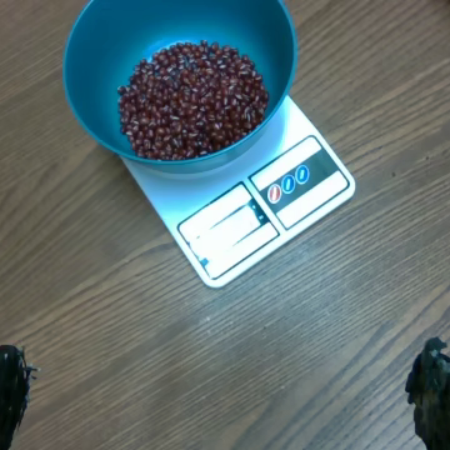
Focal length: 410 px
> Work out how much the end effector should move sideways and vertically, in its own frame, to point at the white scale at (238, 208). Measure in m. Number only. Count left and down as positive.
-0.012, 0.065
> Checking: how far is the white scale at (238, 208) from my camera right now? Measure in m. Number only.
0.342
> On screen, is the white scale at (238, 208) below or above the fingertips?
above
